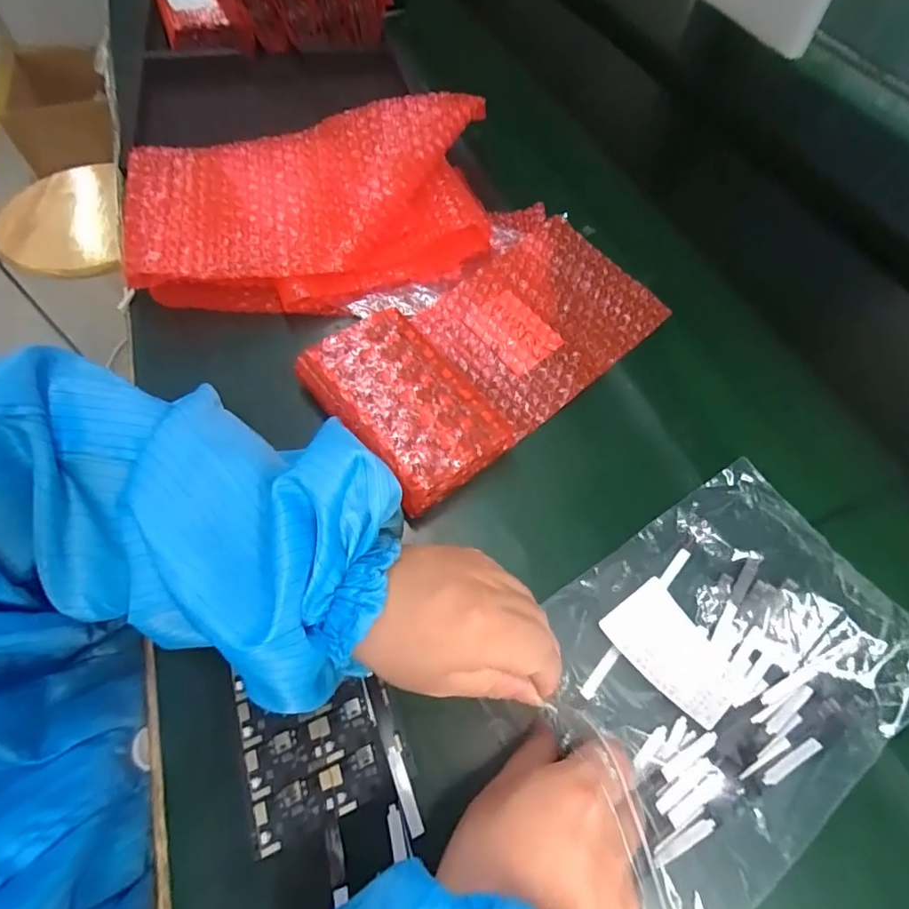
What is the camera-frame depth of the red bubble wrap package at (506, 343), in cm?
39.8
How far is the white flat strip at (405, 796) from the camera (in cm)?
24.6
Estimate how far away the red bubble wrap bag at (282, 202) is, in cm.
42.5
